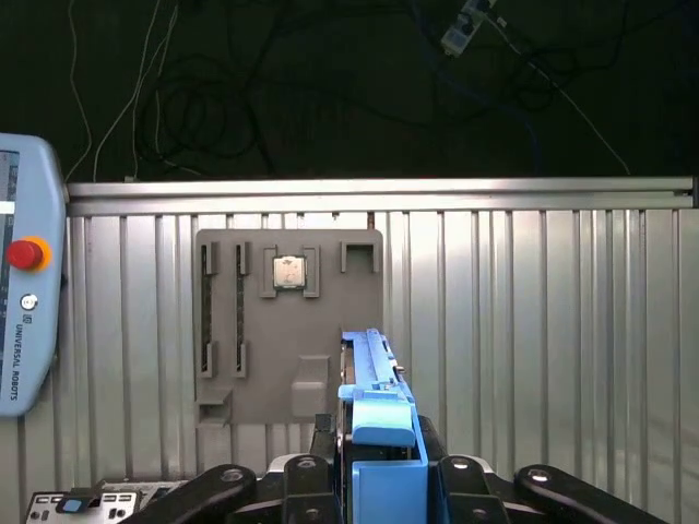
[INFO] deeper object, the teach pendant at pixel column 21, row 295 vs the disk at pixel column 372, row 377: teach pendant
[INFO] range point column 436, row 44 to the disk at pixel column 372, row 377 (centimetres): 138.9
[INFO] estimated depth of the grey fixture plate at pixel column 246, row 377 (centimetres): 47.6
[INFO] distance camera to the small square chip at pixel column 291, row 271 (centimetres): 46.8
[INFO] closer: point column 676, row 141 or the ribbed metal table at pixel column 525, row 328: ribbed metal table at pixel column 525, row 328
[INFO] how much farther point column 139, row 149 is than point column 619, row 465 (centimetres): 79.8
